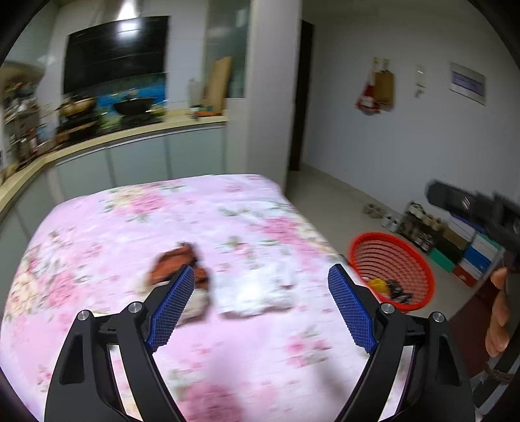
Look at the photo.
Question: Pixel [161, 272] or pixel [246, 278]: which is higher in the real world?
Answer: Pixel [161, 272]

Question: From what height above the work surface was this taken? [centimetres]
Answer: 22.3 cm

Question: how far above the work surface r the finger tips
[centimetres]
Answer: 12.0 cm

